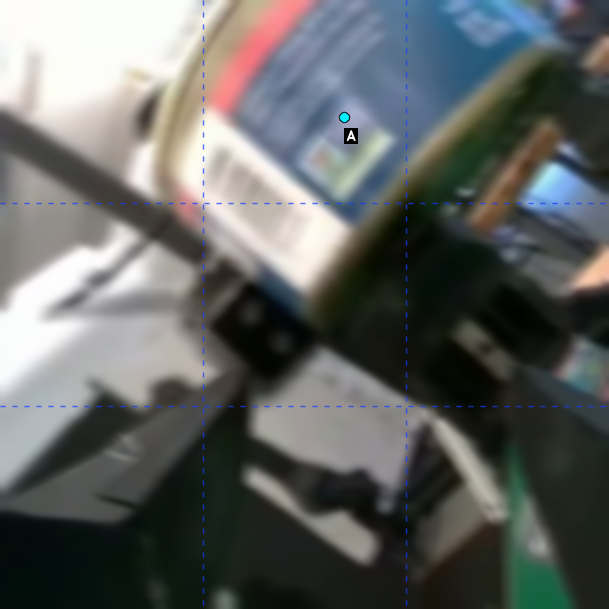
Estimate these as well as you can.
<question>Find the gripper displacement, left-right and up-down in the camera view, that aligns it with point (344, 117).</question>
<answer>1.0 centimeters to the left, 5.2 centimeters up</answer>
